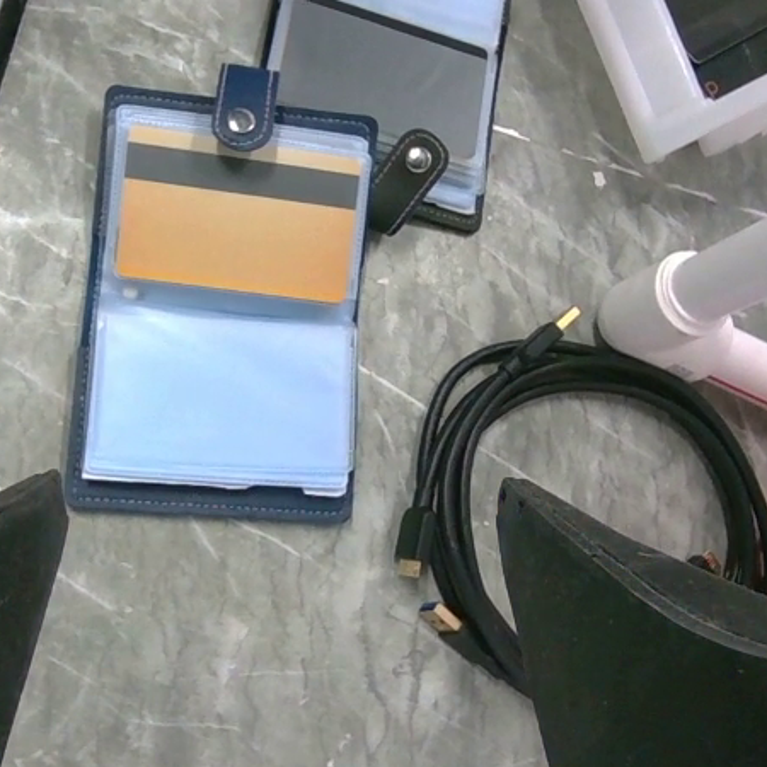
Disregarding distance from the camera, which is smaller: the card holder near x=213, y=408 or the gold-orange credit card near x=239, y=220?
the gold-orange credit card
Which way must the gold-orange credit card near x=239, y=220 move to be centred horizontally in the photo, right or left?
right
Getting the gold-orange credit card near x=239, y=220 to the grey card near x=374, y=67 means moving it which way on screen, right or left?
right
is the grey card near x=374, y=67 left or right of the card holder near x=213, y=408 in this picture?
right
